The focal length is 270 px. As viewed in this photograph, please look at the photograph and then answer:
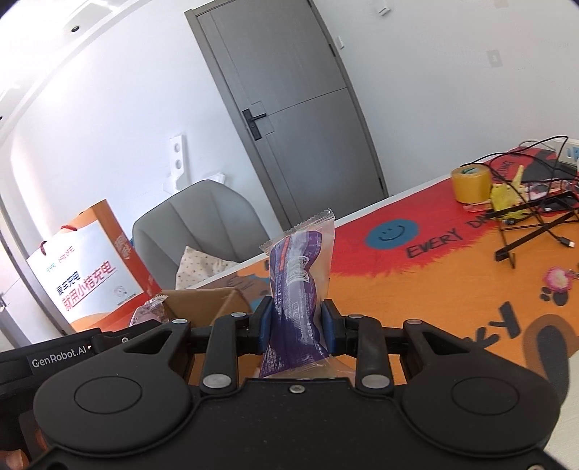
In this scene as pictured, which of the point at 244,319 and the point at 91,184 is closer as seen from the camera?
the point at 244,319

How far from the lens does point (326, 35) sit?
1.527 m

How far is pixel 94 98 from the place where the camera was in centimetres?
143.2

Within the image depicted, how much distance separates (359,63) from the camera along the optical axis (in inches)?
54.70

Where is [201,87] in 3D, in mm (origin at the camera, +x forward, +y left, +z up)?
(1582, 668, 1047)

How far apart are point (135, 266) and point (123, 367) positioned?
0.495 m

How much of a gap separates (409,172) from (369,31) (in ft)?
2.859

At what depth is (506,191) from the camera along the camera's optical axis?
331 mm

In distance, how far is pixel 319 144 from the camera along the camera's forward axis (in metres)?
1.862

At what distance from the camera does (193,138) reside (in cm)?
171.5

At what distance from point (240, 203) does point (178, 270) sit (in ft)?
1.071

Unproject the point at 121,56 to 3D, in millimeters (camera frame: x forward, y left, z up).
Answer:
(1350, 1320, 1362)

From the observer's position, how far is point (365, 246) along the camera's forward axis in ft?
1.464

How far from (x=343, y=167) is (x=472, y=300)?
1.806 metres

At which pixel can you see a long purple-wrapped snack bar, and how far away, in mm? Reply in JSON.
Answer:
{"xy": [299, 286], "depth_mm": 128}

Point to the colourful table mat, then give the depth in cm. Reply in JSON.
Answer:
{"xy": [452, 289], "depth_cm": 28.2}

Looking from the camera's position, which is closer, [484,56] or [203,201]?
[484,56]

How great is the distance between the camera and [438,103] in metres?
0.909

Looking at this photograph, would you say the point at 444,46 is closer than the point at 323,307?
No
